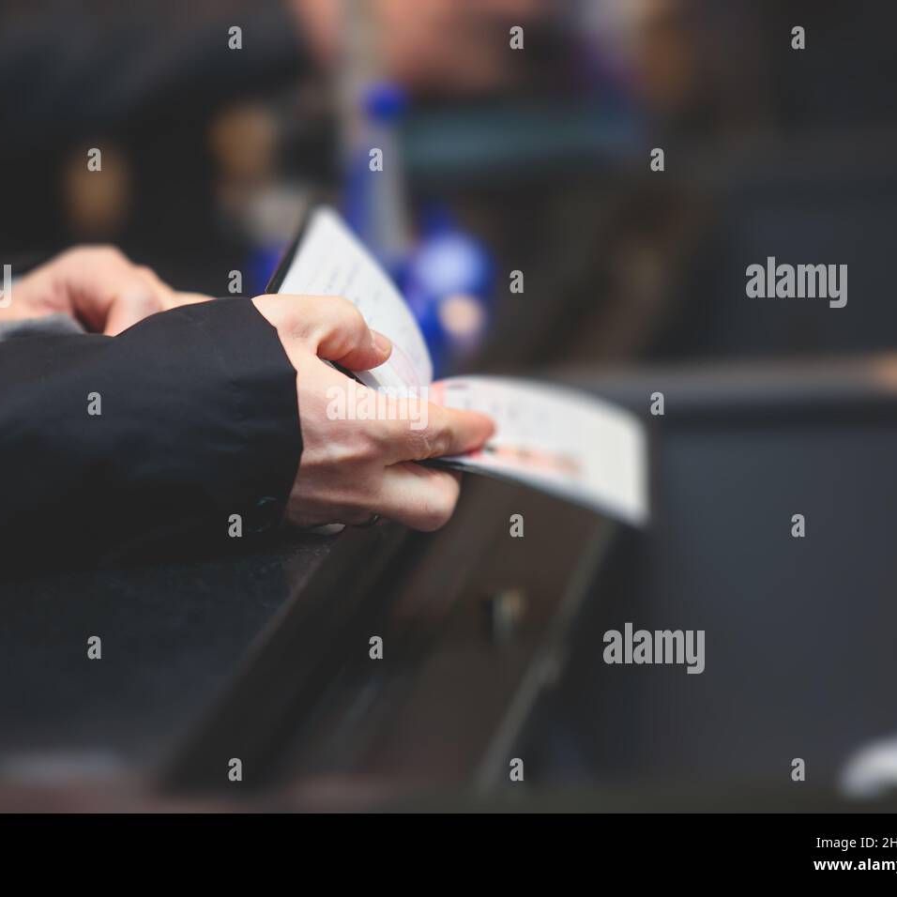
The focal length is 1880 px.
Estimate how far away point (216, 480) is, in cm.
69.5
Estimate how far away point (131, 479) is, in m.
0.692
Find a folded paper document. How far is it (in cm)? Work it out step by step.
Pixel: (520, 408)
Opposite edges: (290, 247), (645, 507)
Size in pixels = √((645 − 290)² + (507 − 247)²) = 440 px
Actual size ≈ 18.0 cm
Distance = focal length × actual size ÷ size in pixels = 1880 × 18.0 ÷ 440 = 76.9 cm
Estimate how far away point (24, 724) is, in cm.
60.9
